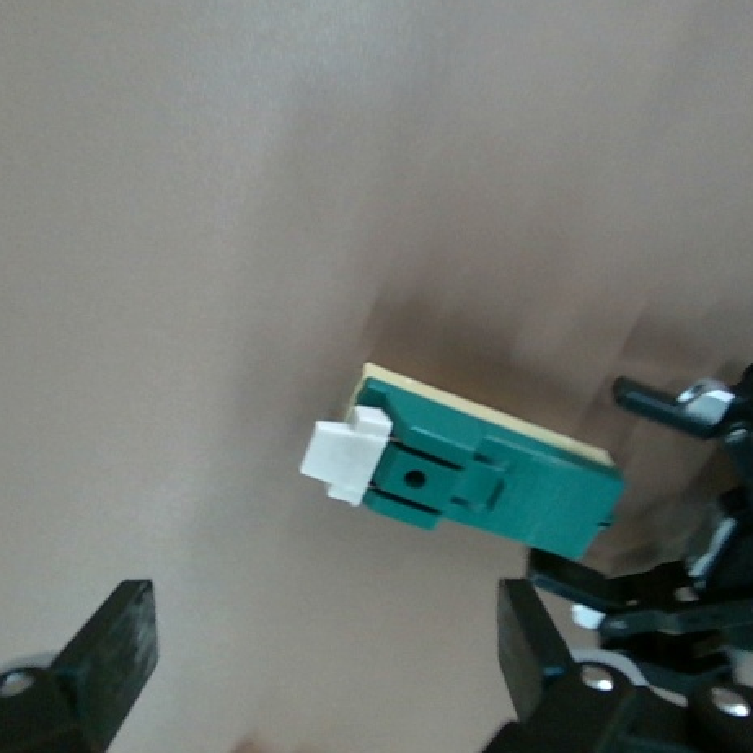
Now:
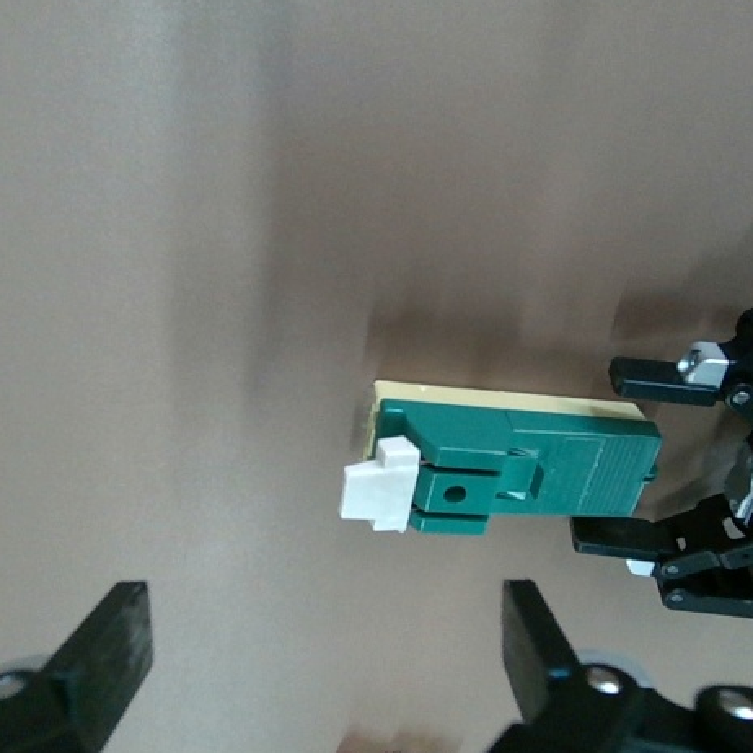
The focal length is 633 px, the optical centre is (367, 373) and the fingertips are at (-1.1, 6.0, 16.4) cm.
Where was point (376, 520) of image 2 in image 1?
[333, 486]
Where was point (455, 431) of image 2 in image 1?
[429, 417]
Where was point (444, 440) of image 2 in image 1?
[417, 421]
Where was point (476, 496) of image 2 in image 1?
[435, 487]
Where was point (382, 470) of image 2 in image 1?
[352, 433]
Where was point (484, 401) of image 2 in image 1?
[463, 407]
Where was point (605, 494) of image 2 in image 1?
[560, 530]
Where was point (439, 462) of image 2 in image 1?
[407, 441]
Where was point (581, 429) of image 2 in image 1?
[549, 454]
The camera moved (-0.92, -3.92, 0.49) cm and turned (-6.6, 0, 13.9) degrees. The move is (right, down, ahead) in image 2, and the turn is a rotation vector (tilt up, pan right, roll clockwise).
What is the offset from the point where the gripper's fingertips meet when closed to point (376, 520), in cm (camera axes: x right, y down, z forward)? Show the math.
In image 1: (333, 486)
Lens distortion: small
With the camera's turn undone = (333, 486) rotated by (6.6, 0, -13.9) degrees = (352, 417)
Disparity in y = 417 − 520 = -103 px
Pixels from centre = 417 − 373 = 44 px
Depth = (focal length × move down − pixels from centre × move ahead) ÷ disparity = (633 × (-3.92) − 44 × 0.49) ÷ (-103) = (-2481.36 − 21.56) ÷ (-103) = -2502.92 ÷ (-103) = 24.3 cm
Right of the camera = (x − centre x) × depth ÷ focal length = (376 − 367) × 24.3 ÷ 633 = 0.3 cm
Down from the camera = (y − centre y) × depth ÷ focal length = (520 − 373) × 24.3 ÷ 633 = 5.6 cm
Offset = (right, down, depth) − fingertips = (0.3, 5.6, 24.3) − (-1.1, 6.0, 16.4) = (1.4, -0.4, 7.9) cm
Between the fingers? no
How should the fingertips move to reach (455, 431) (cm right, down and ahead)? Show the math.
In image 1: (429, 417)
Lens distortion: small
With the camera's turn undone = (429, 417) rotated by (6.6, 0, -13.9) degrees = (429, 329)
Disparity in y = 329 − 431 = -102 px
Pixels from centre = 329 − 373 = -44 px
Depth = (focal length × move down − pixels from centre × move ahead) ÷ disparity = (633 × (-3.92) − (-44) × 0.49) ÷ (-102) = (-2481.36 − (-21.56)) ÷ (-102) = -2459.8 ÷ (-102) = 24.1 cm
Right of the camera = (x − centre x) × depth ÷ focal length = (455 − 367) × 24.1 ÷ 633 = 3.4 cm
Down from the camera = (y − centre y) × depth ÷ focal length = (431 − 373) × 24.1 ÷ 633 = 2.2 cm
Offset = (right, down, depth) − fingertips = (3.4, 2.2, 24.1) − (-1.1, 6.0, 16.4) = (4.5, -3.8, 7.7) cm
Between the fingers? no
